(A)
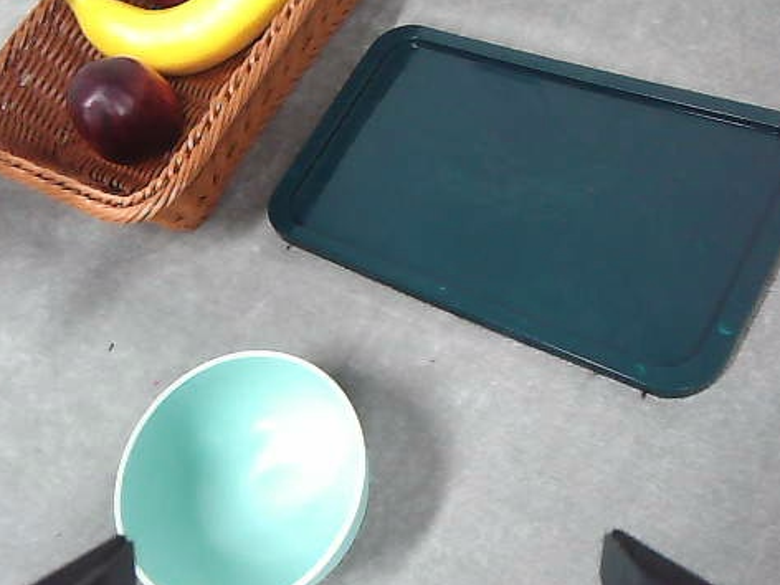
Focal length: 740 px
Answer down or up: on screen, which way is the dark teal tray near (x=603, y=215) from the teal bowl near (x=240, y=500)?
up
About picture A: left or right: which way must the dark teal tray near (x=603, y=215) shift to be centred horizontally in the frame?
left
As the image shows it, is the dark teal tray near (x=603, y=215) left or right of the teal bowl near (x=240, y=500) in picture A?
right
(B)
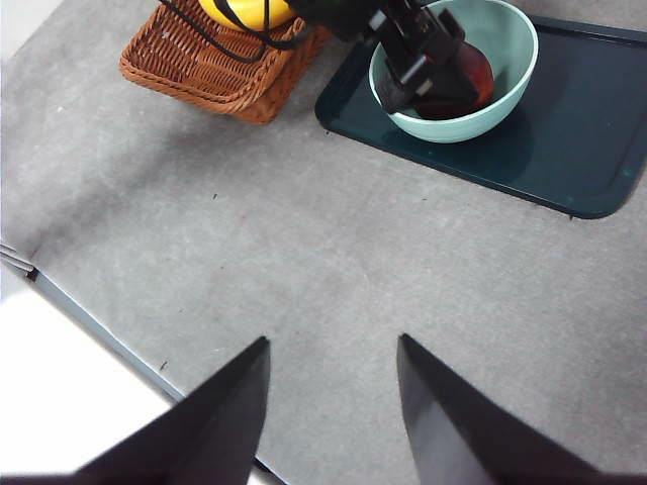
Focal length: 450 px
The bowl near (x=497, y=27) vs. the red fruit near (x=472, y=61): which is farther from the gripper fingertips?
bowl
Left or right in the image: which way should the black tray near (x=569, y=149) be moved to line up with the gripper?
left
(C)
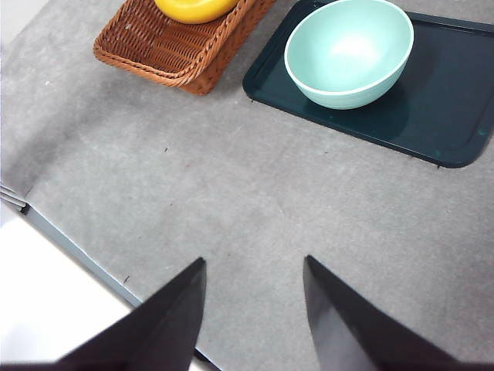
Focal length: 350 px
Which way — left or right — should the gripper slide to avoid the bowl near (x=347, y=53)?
left
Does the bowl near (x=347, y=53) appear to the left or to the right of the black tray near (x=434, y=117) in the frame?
left
